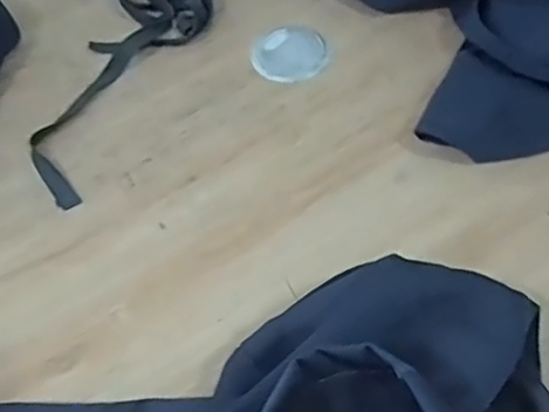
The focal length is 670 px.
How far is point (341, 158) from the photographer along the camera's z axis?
1.682 ft

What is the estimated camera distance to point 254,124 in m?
0.534

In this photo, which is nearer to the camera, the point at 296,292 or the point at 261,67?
the point at 296,292

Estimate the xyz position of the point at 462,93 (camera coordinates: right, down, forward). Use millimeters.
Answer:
(142, -85, 506)

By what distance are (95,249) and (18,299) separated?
0.061 metres

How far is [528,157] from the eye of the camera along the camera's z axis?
0.482 meters

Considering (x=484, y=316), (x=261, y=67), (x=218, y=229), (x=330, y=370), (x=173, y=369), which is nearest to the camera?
(x=330, y=370)

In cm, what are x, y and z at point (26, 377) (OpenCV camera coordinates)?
(-15.9, 11.0, 43.6)

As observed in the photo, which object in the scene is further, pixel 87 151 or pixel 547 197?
pixel 87 151

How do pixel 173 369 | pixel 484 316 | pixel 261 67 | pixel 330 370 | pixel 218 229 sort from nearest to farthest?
pixel 330 370, pixel 484 316, pixel 173 369, pixel 218 229, pixel 261 67

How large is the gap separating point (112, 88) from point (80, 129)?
0.048 metres

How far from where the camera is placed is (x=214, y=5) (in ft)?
2.034

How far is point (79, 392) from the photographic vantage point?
425 mm

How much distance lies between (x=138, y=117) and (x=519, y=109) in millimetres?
292

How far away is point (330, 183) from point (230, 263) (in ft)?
0.318

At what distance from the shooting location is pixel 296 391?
318 mm

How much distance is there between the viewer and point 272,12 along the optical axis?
608 mm

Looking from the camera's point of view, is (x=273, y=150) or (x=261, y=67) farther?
(x=261, y=67)

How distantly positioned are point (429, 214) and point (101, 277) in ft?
0.772

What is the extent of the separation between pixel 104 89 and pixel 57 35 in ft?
0.284

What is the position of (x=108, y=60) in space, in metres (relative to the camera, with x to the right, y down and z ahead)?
(-0.144, -0.126, 0.588)

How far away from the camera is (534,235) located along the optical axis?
0.455 metres

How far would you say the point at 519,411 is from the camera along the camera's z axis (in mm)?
367
